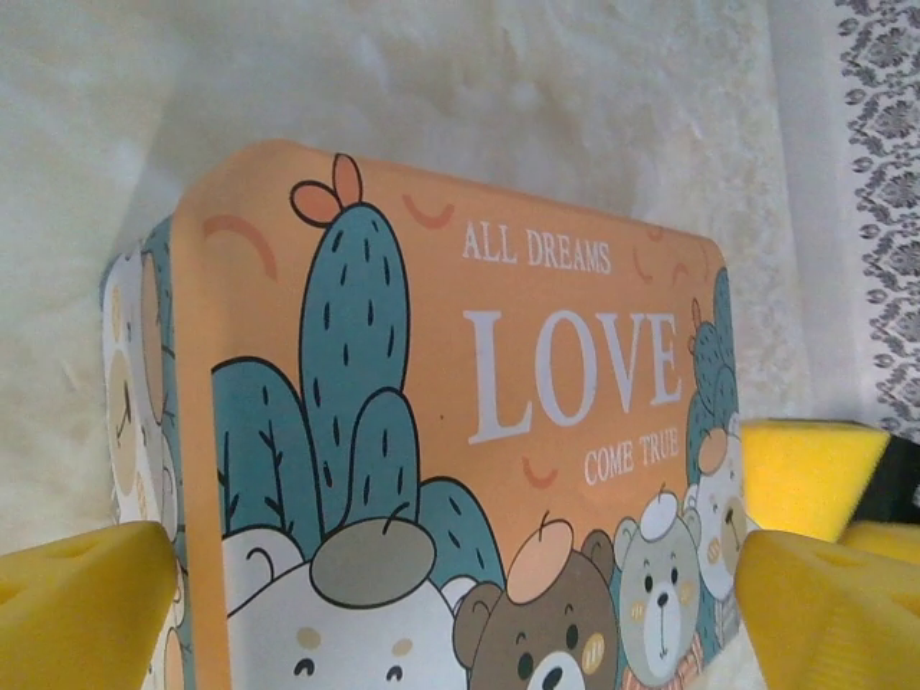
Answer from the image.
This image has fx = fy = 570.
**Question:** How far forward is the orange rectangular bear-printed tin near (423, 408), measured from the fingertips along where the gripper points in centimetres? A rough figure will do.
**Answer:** 1 cm

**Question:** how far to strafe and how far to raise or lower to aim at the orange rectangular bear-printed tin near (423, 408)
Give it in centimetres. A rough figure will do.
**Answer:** Left 1 cm, up 2 cm

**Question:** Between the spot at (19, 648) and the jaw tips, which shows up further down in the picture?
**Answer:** The spot at (19, 648)

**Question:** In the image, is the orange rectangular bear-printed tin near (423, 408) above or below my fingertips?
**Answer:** Above

